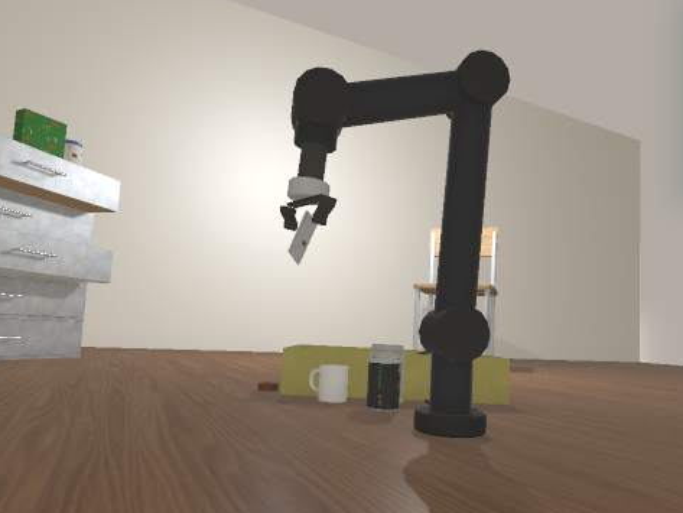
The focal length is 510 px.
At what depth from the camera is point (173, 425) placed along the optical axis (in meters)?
0.852

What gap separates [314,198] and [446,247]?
25.6 centimetres

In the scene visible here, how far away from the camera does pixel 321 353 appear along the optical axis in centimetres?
132.0

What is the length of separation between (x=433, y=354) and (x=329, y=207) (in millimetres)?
322

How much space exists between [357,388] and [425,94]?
0.744 meters

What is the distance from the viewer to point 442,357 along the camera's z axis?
2.893 ft

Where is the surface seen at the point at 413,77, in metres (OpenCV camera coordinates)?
(0.133, -0.326, 0.943)

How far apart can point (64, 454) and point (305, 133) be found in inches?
23.41

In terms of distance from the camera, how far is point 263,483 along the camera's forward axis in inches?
21.59

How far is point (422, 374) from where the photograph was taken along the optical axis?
1.307m

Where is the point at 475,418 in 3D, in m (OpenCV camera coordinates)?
(0.231, 0.278, 0.842)

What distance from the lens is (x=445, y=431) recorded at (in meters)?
0.832

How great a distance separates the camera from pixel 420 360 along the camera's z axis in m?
1.312

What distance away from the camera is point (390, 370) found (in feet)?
3.610

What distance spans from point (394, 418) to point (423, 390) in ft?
1.032

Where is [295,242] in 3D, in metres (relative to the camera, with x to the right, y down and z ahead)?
(-0.081, -0.025, 0.921)

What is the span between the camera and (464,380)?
870mm
